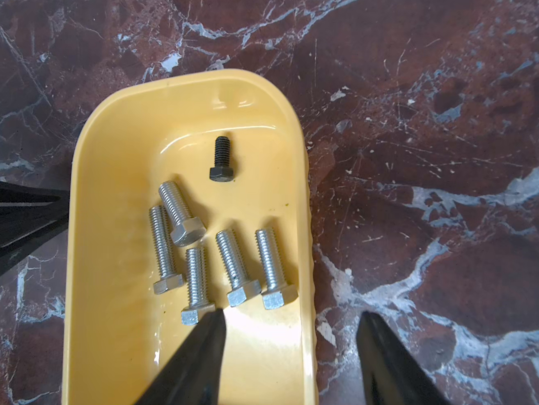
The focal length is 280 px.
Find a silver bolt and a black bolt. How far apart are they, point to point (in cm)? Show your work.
Silver bolt: pixel (247, 288), depth ~ 19.3 cm
Black bolt: pixel (220, 174), depth ~ 21.1 cm
Gap in the image plane ~ 7.6 cm
Depth gap = 21.1 - 19.3 = 1.8 cm
Straight-line distance = sqrt(gap in the image plane**2 + depth gap**2) = sqrt(7.6**2 + 1.8**2) = 7.8 cm
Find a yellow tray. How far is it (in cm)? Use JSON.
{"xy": [152, 130], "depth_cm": 22.5}
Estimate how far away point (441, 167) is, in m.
0.185
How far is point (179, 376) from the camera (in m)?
0.065
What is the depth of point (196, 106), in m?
0.200
